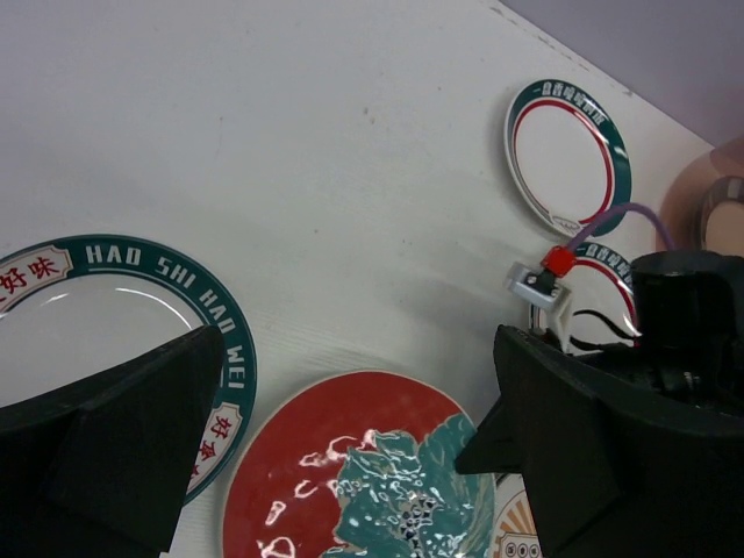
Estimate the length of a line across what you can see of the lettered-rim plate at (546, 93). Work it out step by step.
Actual size ≈ 17.3 cm
Edge pixels: (523, 88), (600, 212)
Apparent size = sqrt((600 - 523)^2 + (212 - 88)^2) = 146 px
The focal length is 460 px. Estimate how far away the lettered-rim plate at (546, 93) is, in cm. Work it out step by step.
Distance from the camera = focal length * actual size / apparent size = 460 * 17.3 / 146 = 54.5 cm
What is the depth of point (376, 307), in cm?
40.7
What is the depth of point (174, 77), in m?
0.371
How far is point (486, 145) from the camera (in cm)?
49.5
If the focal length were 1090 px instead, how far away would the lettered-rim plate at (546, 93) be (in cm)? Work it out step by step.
Distance from the camera = focal length * actual size / apparent size = 1090 * 17.3 / 146 = 129.2 cm
